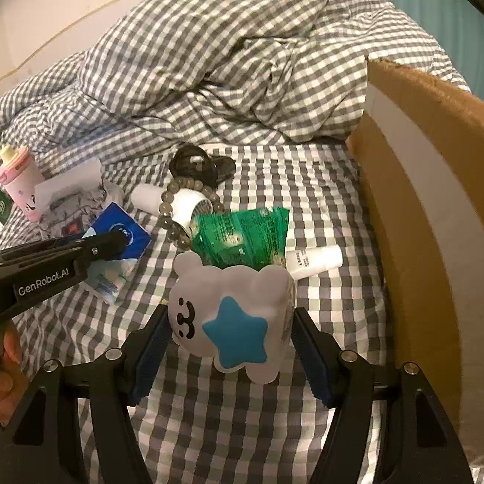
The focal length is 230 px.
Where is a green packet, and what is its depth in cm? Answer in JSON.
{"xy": [251, 237], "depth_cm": 17.4}
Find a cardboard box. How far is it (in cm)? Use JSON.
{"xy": [423, 180], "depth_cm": 8.8}
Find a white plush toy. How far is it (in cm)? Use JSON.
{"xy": [232, 315], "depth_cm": 8.4}
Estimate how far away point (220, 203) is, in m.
0.246
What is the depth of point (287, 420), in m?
0.118
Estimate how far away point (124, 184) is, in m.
0.314
